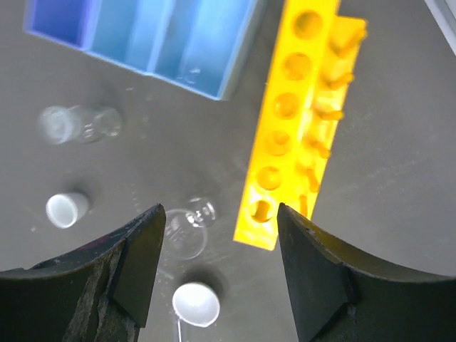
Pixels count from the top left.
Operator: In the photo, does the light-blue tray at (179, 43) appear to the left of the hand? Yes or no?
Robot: Yes.
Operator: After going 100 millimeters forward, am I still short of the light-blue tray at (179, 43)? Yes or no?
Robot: Yes.
